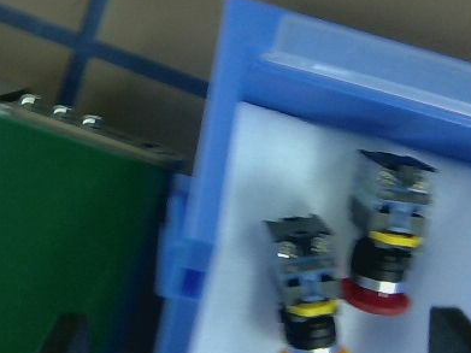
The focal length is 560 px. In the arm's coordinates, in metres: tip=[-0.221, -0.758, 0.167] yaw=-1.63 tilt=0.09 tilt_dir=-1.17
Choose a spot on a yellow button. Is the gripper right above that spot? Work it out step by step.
Yellow button: pixel (310, 311)
Going straight down, the gripper lands at: (217, 215)
Offset right in the picture ≈ 0.042 m
Offset up in the picture ≈ -0.041 m
Picture right, in the arm's axes = (cos(yaw), sin(yaw)) = (cos(-1.63), sin(-1.63)) = (-0.059, -0.998)
Picture up, in the arm's axes = (-sin(yaw), cos(yaw)) = (0.998, -0.059)
Move = offset right × picture right + offset up × picture up = 0.042 × (-0.059, -0.998) + (-0.041) × (0.998, -0.059) = (-0.043, -0.039) m
Target = tip + move = (-0.221, -0.758) + (-0.043, -0.039) = (-0.264, -0.797) m
Distance to move = √((-0.043)² + (-0.039)²) = 0.058 m
Lined up (within 0.02 m)? 0.058 ≥ 0.02, so no
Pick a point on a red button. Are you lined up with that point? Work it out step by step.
Red button: pixel (388, 235)
Going straight down, the gripper lands at: (217, 215)
Offset right in the picture ≈ 0.085 m
Offset up in the picture ≈ -0.008 m
Picture right, in the arm's axes = (cos(yaw), sin(yaw)) = (cos(-1.63), sin(-1.63)) = (-0.059, -0.998)
Picture up, in the arm's axes = (-sin(yaw), cos(yaw)) = (0.998, -0.059)
Move = offset right × picture right + offset up × picture up = 0.085 × (-0.059, -0.998) + (-0.008) × (0.998, -0.059) = (-0.013, -0.084) m
Target = tip + move = (-0.221, -0.758) + (-0.013, -0.084) = (-0.234, -0.842) m
Distance to move = √((-0.013)² + (-0.084)²) = 0.085 m
Lined up (within 0.02 m)? 0.085 ≥ 0.02, so no
